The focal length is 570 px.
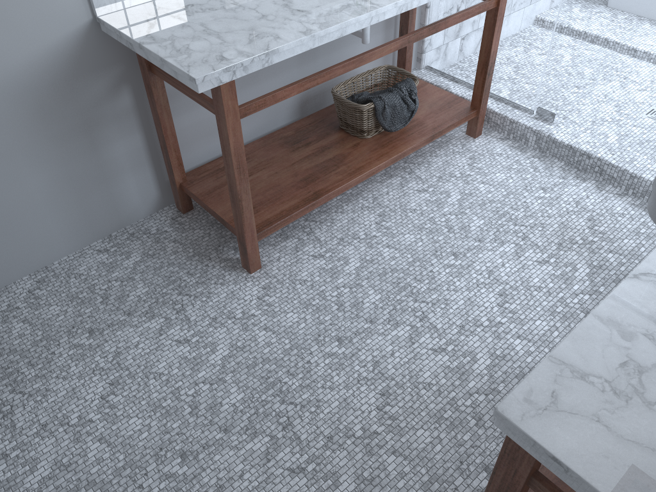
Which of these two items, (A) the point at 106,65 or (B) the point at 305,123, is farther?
(B) the point at 305,123

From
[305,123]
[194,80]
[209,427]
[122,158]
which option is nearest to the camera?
[194,80]

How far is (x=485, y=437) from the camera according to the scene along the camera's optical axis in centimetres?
172

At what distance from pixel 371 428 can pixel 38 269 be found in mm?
1477

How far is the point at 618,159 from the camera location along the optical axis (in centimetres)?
257

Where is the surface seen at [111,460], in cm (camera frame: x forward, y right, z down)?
(169, -64, 64)

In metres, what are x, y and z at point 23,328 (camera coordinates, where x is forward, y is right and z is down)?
(2.06, -1.11, 0.30)

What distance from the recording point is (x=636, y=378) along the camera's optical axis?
98 cm

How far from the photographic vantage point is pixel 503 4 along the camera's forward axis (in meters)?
2.47

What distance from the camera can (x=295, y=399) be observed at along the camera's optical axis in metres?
1.83

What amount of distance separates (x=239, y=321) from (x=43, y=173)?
0.91 metres

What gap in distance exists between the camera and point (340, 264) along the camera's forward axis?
2.27 m

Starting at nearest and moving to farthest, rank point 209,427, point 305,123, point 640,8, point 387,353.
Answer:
point 209,427, point 387,353, point 305,123, point 640,8

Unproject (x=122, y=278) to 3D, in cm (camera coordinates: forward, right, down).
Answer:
(224, -81, 13)

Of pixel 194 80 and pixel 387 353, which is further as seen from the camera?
pixel 387 353

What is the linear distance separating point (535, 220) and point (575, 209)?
8.1 inches

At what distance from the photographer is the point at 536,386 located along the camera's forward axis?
3.18 ft

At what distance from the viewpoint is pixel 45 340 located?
6.63ft

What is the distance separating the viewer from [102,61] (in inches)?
79.9

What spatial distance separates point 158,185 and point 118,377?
906 mm

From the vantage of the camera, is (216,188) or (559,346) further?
(216,188)

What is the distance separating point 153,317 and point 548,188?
5.92 ft

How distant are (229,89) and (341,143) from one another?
3.17ft
